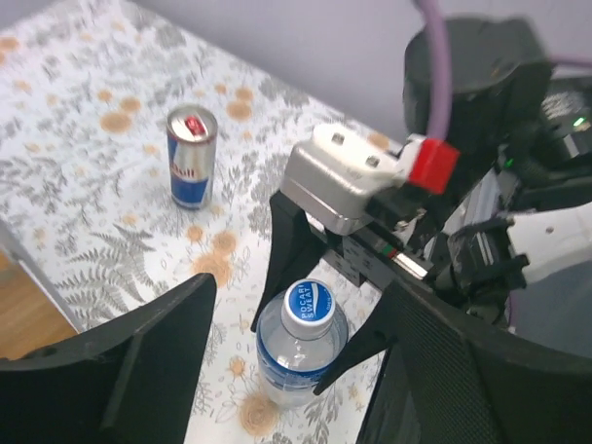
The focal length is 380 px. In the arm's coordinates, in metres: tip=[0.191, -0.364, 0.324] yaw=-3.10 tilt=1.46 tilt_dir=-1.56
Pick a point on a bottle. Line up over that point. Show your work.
Bottle: pixel (302, 333)
Going straight down, the gripper lands at: (225, 407)
Offset right in the image ≈ 0.020 m
Offset up in the image ≈ 0.006 m
Image right, in the arm's axes = (cos(yaw), sin(yaw)) = (cos(-3.10), sin(-3.10)) = (-0.999, -0.042)
Image up, in the arm's axes = (-sin(yaw), cos(yaw)) = (0.042, -0.999)
Move = offset right × image right + offset up × image up = 0.020 × (-0.999, -0.042) + 0.006 × (0.042, -0.999) = (-0.020, -0.007) m
Goal = tip + move = (0.191, -0.364) + (-0.020, -0.007) = (0.171, -0.371) m
Distance to move = √((-0.020)² + (-0.007)²) = 0.021 m
Lined up before the move (within 0.02 m)? 0.021 ≥ 0.02, so no
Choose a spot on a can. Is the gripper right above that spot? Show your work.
Can: pixel (191, 124)
Going straight down, the gripper lands at: (225, 407)
Offset right in the image ≈ -0.079 m
Offset up in the image ≈ 0.248 m
Image right, in the arm's axes = (cos(yaw), sin(yaw)) = (cos(-3.10), sin(-3.10)) = (-0.999, -0.042)
Image up, in the arm's axes = (-sin(yaw), cos(yaw)) = (0.042, -0.999)
Move = offset right × image right + offset up × image up = -0.079 × (-0.999, -0.042) + 0.248 × (0.042, -0.999) = (0.089, -0.244) m
Goal = tip + move = (0.191, -0.364) + (0.089, -0.244) = (0.280, -0.608) m
Distance to move = √(0.089² + (-0.244)²) = 0.260 m
Lined up (within 0.02 m)? 0.260 ≥ 0.02, so no
